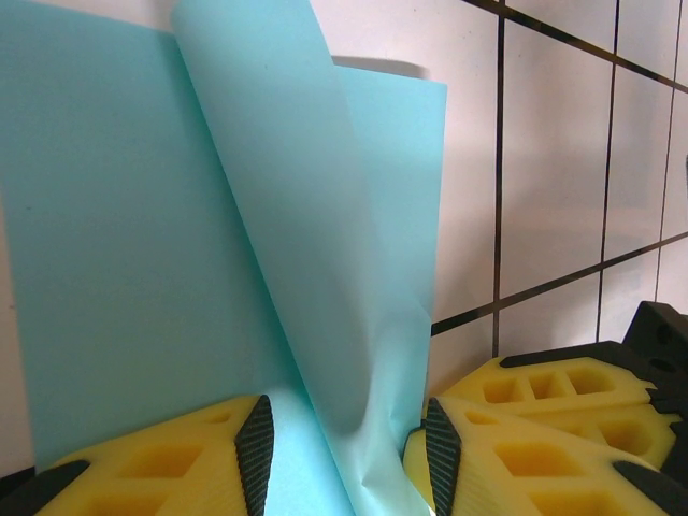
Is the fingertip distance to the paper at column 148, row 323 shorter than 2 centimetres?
no

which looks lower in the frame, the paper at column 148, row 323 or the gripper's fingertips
the gripper's fingertips

